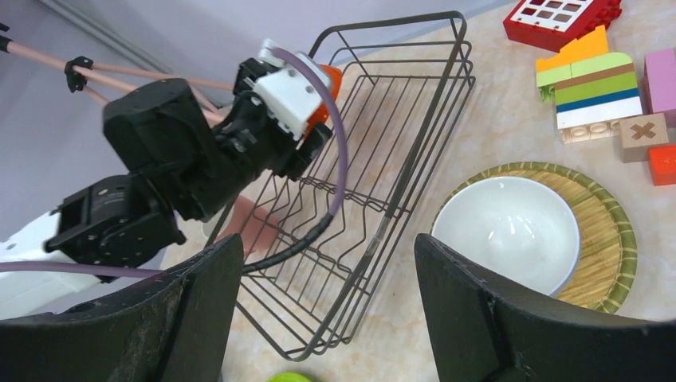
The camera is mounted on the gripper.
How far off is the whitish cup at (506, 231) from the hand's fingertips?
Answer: 252 millimetres
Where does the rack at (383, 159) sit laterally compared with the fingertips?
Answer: Right 70 millimetres
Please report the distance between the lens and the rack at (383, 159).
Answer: 506 millimetres
